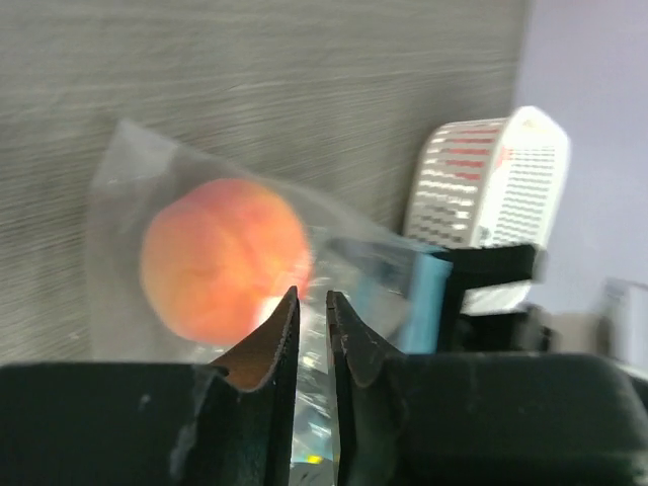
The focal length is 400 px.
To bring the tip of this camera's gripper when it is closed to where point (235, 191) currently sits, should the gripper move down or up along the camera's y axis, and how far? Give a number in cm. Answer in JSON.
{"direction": "up", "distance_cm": 4.3}

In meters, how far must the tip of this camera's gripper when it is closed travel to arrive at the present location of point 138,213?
0.11

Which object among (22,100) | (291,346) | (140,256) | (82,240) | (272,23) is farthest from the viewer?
(272,23)

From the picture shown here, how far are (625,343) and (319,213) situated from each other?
0.20m

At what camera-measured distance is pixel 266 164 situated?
25.3 centimetres

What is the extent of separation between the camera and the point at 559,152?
57.2 cm

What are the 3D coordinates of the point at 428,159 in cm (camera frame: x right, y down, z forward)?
(10.2, -8.4, 39.1)

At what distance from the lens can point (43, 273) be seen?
171mm

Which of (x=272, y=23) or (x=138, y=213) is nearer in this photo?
(x=138, y=213)

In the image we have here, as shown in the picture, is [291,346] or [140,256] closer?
[291,346]

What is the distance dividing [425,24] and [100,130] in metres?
0.30

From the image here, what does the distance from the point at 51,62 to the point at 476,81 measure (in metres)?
0.44

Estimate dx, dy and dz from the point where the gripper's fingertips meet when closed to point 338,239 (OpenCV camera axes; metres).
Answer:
(0.012, -0.022, 0.096)

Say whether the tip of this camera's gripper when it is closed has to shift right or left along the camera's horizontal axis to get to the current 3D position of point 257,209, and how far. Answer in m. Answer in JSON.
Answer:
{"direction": "left", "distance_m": 0.027}

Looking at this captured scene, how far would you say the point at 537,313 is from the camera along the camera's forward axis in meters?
0.21

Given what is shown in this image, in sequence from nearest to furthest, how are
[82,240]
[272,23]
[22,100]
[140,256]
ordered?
[22,100], [82,240], [140,256], [272,23]

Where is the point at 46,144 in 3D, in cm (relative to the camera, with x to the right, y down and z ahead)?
(-11.3, -4.1, 16.0)

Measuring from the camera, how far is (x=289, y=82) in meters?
0.25

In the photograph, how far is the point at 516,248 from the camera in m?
0.22

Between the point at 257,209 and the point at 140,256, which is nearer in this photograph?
the point at 257,209

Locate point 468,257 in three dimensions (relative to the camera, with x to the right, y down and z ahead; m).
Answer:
(0.084, 0.007, 0.233)

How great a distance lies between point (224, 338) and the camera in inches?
6.88

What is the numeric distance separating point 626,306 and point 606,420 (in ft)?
0.54

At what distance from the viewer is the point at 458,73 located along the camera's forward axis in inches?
16.74

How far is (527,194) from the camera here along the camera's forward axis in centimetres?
62.2

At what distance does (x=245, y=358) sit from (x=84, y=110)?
0.476ft

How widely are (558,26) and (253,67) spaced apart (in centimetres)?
54.7
